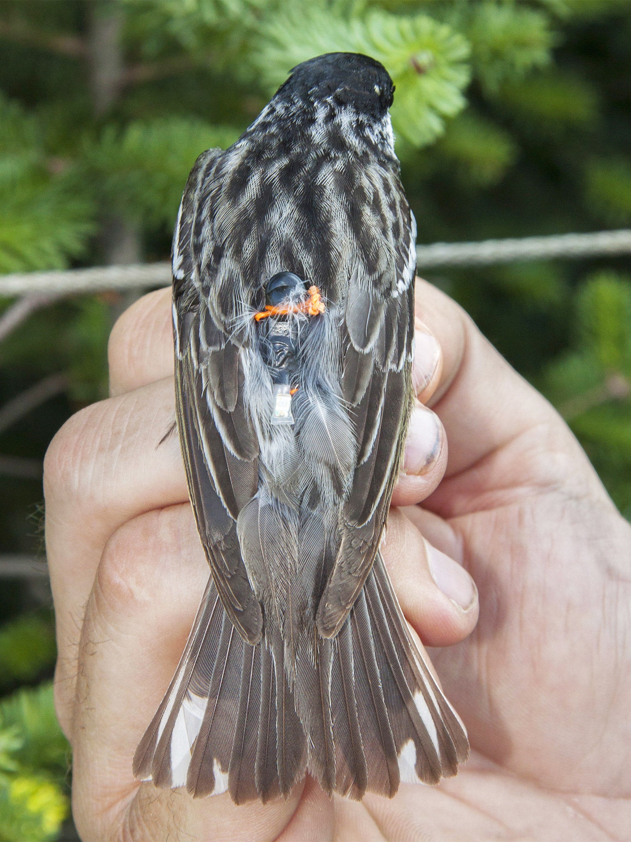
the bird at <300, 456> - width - 3 centimeters
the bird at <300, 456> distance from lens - 17 centimeters
